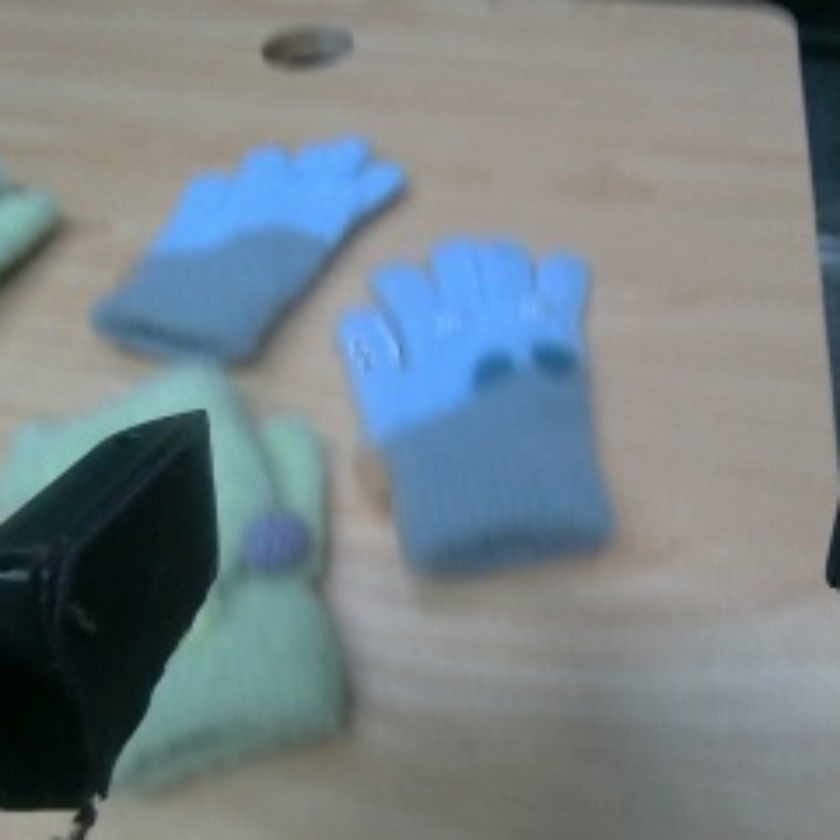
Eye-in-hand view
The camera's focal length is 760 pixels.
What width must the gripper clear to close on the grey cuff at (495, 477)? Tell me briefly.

To fit around the grey cuff at (495, 477), the fingers should spread 0.055 m.

